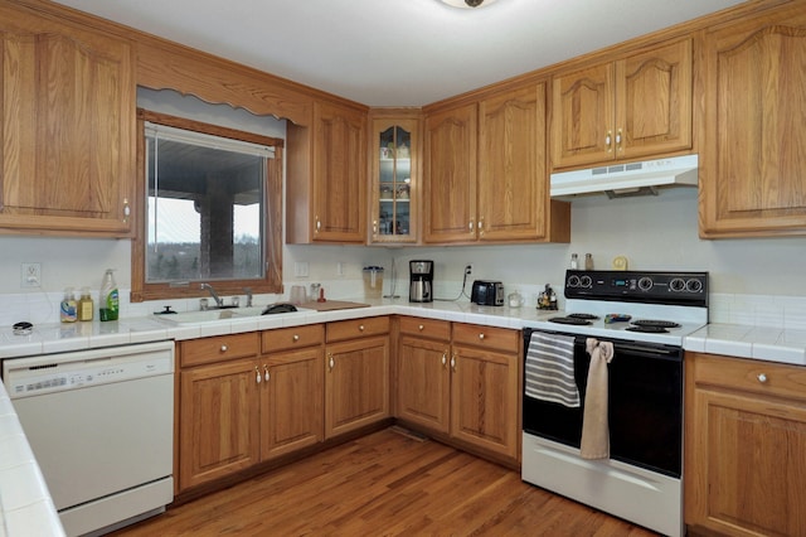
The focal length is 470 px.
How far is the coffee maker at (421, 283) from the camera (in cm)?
350.6
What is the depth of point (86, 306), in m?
2.357
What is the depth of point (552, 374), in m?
2.359
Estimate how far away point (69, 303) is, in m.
2.303
